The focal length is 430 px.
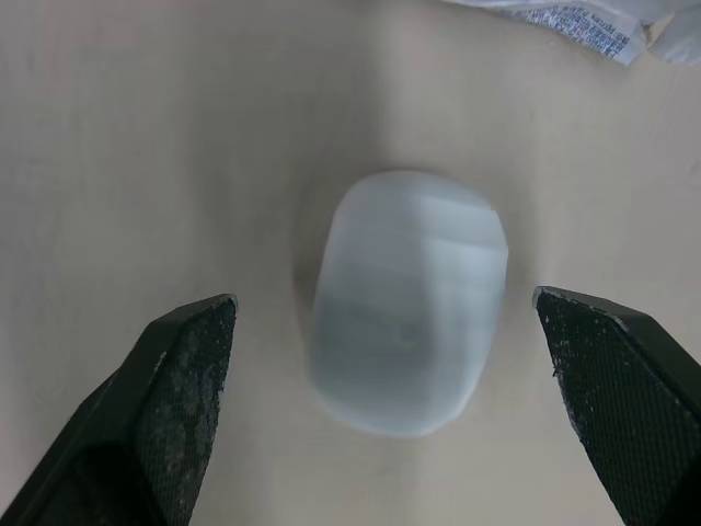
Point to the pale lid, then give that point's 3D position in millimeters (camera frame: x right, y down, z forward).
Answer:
(411, 275), at (13, 3, 97)

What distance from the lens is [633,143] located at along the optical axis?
101 mm

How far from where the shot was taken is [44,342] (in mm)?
116

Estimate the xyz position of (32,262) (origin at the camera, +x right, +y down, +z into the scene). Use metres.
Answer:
(-0.084, 0.000, 0.112)

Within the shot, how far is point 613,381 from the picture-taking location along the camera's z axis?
0.234 feet

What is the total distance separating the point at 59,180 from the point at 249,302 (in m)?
0.058

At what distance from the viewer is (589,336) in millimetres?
79

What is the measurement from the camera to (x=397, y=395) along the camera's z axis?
0.101 meters

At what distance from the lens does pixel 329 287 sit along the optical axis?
0.102 metres

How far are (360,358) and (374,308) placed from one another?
1.2 cm

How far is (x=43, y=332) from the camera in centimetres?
11.5

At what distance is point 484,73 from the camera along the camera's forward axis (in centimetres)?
10.1

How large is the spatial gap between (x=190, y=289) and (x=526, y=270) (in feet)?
0.273

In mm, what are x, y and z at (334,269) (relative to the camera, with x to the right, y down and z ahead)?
(-4, 1, 102)

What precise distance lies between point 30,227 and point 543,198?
13.0 cm
